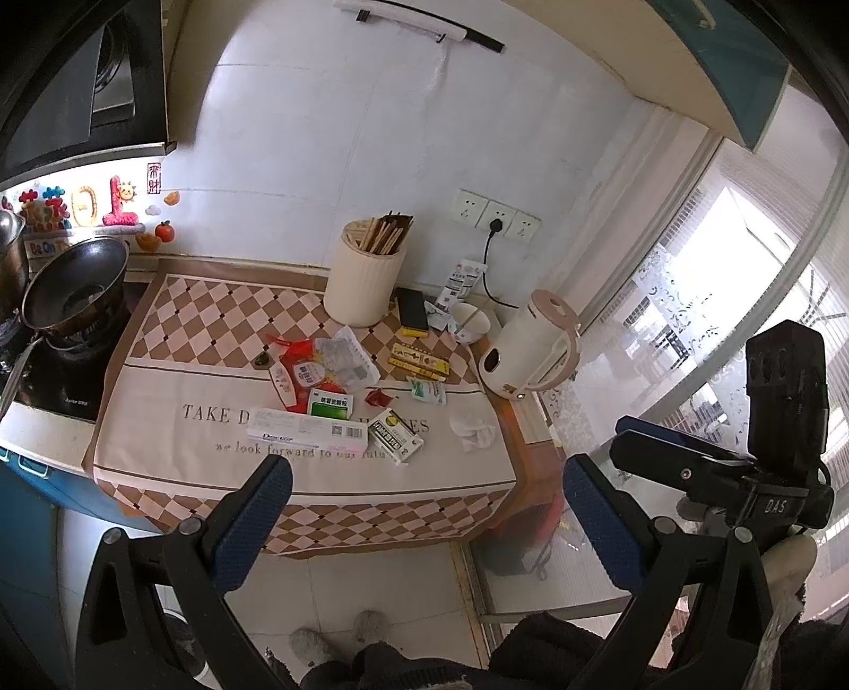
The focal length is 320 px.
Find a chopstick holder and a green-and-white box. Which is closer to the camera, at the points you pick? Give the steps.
Chopstick holder: at (363, 282), depth ~ 67.7 cm
Green-and-white box: at (330, 402), depth ~ 60.4 cm
Compare the depths: 60.4 < 67.7
Closer: green-and-white box
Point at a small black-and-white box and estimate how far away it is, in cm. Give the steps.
Location: (395, 436)
Opposite edges: (374, 417), (411, 455)
Span in pixels = sqrt((411 - 374)**2 + (455 - 417)**2) = 53 px
Physical span ~ 10.3 cm
Depth = focal length * physical span / span in pixels = 320 * 10.3 / 53 = 62.2 cm
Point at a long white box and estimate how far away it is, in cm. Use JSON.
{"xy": [308, 429], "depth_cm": 52.2}
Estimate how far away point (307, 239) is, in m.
0.711
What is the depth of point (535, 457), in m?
0.729
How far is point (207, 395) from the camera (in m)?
0.487
